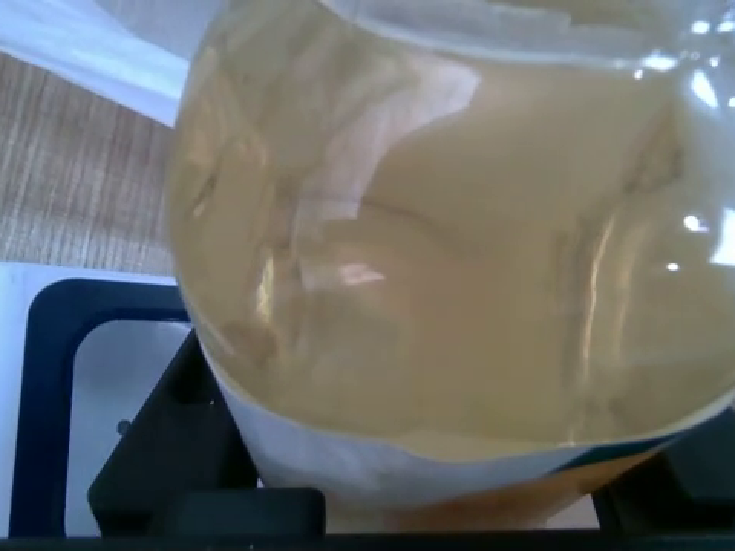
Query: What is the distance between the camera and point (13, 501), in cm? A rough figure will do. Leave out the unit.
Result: 13
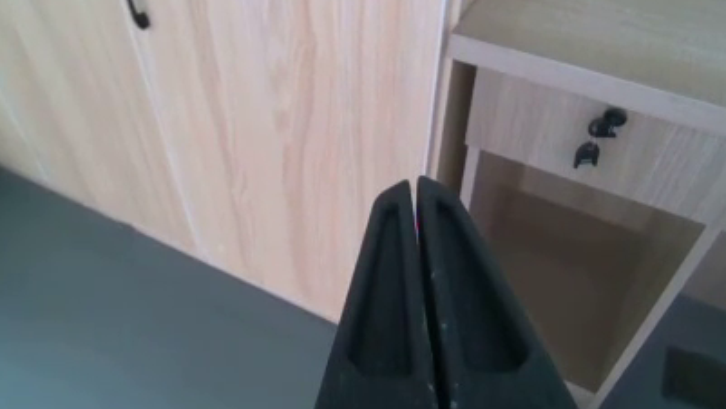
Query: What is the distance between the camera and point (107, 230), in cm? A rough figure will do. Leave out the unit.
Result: 112
